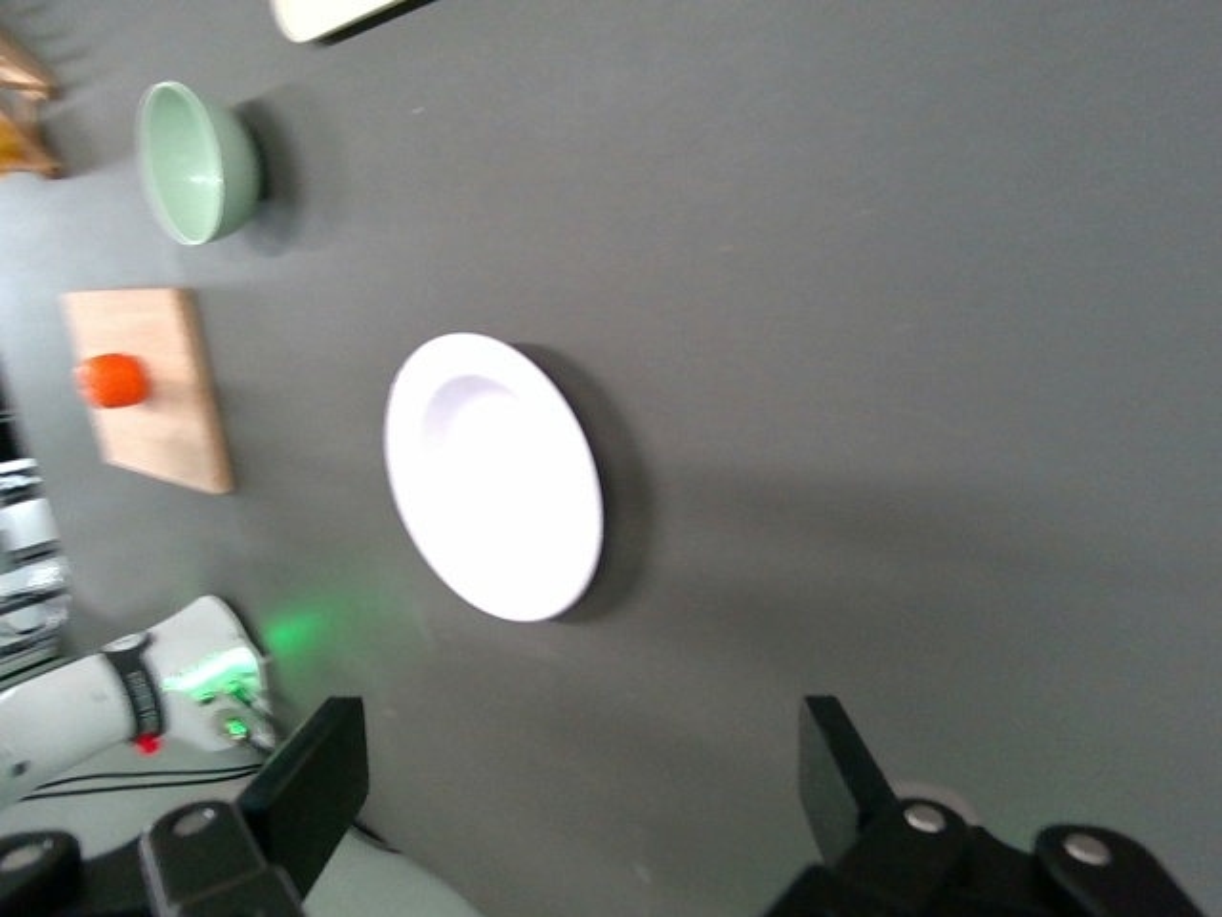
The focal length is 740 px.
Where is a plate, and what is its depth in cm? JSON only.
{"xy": [489, 463], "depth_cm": 57.1}
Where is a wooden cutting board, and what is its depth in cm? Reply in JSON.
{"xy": [167, 438], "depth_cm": 92.7}
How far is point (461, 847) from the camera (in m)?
0.781
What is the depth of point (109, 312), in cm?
92.9
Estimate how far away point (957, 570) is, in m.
0.390
